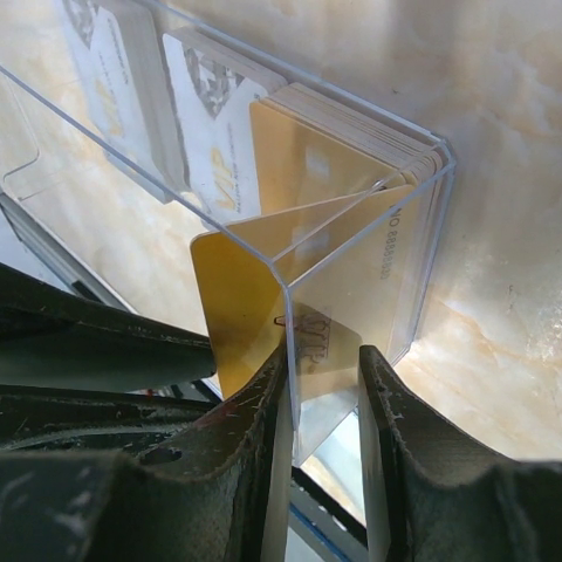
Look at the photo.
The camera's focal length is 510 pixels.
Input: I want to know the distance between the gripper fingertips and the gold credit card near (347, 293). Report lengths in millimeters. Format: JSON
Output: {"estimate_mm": 24}
